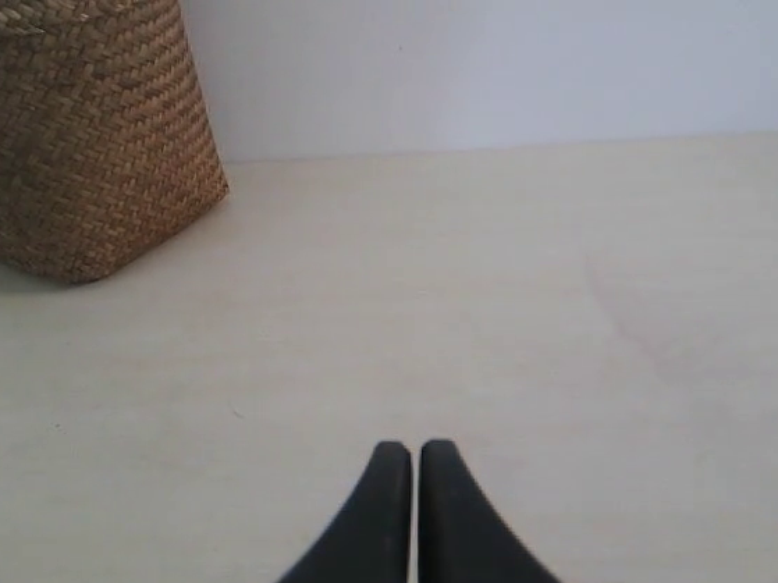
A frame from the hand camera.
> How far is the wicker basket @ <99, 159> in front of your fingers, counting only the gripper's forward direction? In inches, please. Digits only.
14.5
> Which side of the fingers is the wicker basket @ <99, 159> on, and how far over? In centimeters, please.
21.2 left
